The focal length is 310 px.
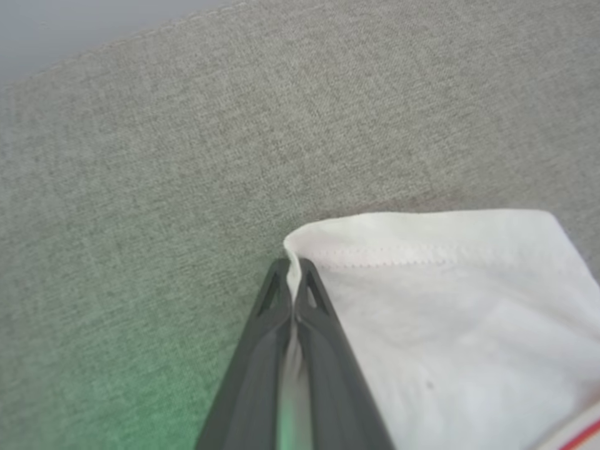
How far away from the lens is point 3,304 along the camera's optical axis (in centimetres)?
9.5

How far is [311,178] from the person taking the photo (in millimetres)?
106

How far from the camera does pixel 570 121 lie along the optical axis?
0.112 m

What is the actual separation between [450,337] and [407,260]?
0.087 feet

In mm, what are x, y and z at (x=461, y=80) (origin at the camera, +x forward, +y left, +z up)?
(115, -61, 55)

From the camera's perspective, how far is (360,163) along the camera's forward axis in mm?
107

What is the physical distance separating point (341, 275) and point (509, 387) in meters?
0.062

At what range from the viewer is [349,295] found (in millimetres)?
98

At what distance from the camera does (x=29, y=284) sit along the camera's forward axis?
0.317 feet

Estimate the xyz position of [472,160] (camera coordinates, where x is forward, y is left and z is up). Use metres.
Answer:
(0.109, -0.062, 0.023)

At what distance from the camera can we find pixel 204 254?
0.330 feet

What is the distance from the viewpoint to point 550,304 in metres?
0.098

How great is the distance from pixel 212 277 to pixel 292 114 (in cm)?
6.4

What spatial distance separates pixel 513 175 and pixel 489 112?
2.5 centimetres

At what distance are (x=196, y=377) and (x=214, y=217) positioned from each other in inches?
1.98

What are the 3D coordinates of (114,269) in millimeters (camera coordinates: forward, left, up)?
(99, 60, -14)

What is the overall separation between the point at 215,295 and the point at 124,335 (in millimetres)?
31

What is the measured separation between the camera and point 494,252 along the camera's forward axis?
101mm
